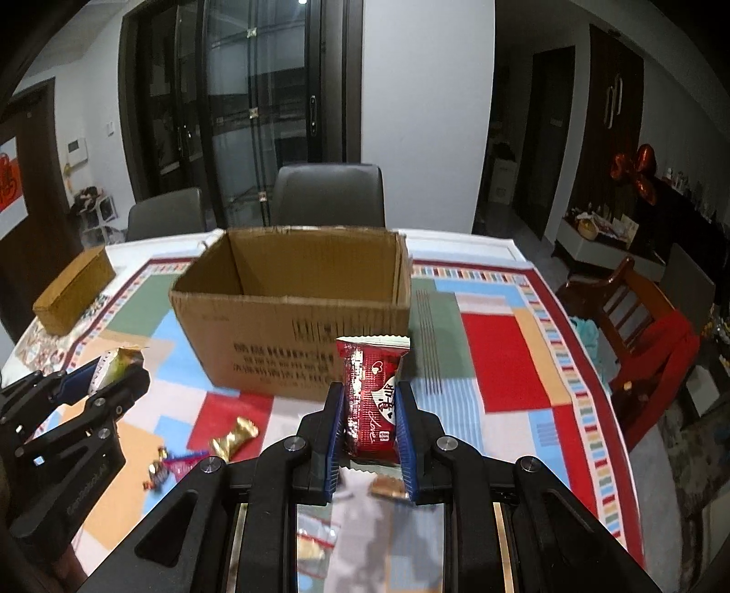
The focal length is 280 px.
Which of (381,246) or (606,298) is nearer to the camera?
(381,246)

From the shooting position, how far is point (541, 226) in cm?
238.1

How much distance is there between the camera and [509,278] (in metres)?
0.53

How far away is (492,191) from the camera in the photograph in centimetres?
298.1

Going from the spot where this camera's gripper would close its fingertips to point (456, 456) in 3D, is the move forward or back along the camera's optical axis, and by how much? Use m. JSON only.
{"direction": "back", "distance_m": 0.062}

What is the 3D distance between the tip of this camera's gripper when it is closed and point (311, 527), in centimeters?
18.5

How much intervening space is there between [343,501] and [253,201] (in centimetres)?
166.0

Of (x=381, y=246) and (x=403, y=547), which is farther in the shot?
(x=381, y=246)

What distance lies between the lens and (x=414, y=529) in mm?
208

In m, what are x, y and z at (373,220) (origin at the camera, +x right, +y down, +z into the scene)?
(0.015, -0.301, 0.869)

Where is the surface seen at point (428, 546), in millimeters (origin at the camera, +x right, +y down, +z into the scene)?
(55, 216, 193)

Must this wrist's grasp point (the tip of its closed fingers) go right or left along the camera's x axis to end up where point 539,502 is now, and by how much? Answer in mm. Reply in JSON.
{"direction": "right", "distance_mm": 38}

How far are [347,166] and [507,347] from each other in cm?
74.7

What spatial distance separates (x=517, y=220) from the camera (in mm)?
2767

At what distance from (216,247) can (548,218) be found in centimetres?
285.1

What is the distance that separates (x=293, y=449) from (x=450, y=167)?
54.76 inches

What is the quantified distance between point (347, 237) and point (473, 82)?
1193 millimetres

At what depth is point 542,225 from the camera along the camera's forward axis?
236.7cm

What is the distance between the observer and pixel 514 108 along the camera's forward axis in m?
2.39

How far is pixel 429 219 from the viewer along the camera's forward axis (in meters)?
1.37

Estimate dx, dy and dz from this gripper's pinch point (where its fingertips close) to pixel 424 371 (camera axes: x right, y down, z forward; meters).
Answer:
(0.071, 0.036, 0.225)

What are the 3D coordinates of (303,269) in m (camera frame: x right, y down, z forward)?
(-0.087, -0.059, 0.361)

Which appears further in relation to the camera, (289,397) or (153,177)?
(153,177)

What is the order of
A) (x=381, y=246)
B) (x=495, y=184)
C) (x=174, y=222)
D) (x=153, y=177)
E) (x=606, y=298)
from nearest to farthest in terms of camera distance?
(x=381, y=246) < (x=606, y=298) < (x=174, y=222) < (x=153, y=177) < (x=495, y=184)

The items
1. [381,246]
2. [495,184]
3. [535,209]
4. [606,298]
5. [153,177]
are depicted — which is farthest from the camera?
[495,184]

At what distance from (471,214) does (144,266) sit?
4.622 ft

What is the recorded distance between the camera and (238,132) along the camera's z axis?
1.19 m
